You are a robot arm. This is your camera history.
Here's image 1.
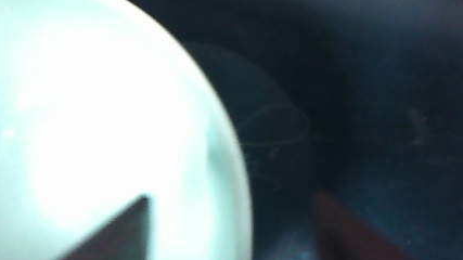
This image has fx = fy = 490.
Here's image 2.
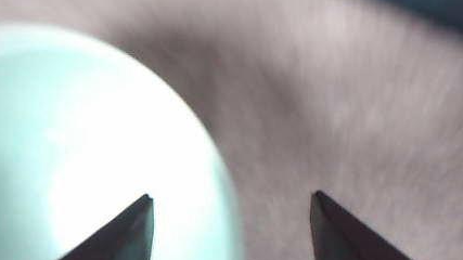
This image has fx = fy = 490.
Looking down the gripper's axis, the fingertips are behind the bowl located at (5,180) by five centimetres.
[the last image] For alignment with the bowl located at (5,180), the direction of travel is left.
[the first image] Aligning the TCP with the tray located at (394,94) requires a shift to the right.
